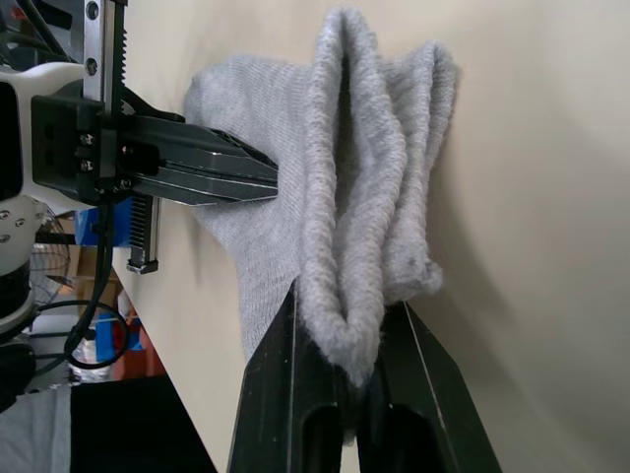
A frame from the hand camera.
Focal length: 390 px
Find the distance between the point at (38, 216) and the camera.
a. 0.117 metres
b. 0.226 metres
b
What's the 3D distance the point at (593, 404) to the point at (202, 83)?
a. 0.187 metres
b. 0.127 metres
a
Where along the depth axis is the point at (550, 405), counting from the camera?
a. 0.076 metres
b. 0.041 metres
a
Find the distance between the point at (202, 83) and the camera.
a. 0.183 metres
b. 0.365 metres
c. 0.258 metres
a
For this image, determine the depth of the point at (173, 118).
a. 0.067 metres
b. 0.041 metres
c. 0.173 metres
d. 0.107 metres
c
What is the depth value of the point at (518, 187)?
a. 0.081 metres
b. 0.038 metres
a
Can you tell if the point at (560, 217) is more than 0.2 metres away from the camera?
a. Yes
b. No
b
